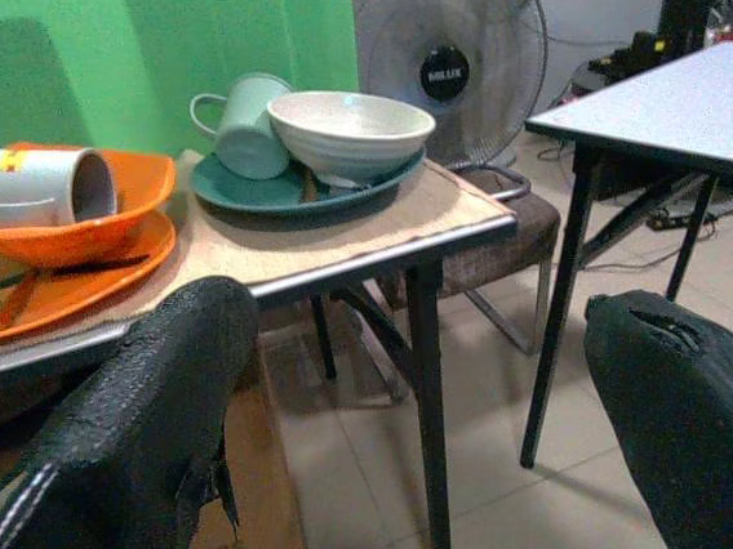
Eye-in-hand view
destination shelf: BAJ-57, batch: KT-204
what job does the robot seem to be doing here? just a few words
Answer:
stacking or tidying dishes
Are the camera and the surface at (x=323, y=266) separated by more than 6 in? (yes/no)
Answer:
Yes
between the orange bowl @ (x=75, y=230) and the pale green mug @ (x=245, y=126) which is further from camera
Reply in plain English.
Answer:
Looking at the orange bowl @ (x=75, y=230) and the pale green mug @ (x=245, y=126), the one further back is the pale green mug.
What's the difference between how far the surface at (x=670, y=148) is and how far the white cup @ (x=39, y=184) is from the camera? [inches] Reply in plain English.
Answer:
The difference in camera distance, the surface at (x=670, y=148) minus the white cup @ (x=39, y=184), is 7.0 in.
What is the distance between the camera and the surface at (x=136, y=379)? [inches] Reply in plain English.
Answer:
The distance from the camera to the surface at (x=136, y=379) is 2.5 in.
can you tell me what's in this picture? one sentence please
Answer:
two dark gripper fingers are in front of a table holding an orange set and a teal set of dishes with mugs, with a fan, a chair and another table behind.
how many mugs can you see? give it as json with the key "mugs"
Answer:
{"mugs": 2}
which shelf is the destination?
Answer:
the destination shelf is BAJ-57.
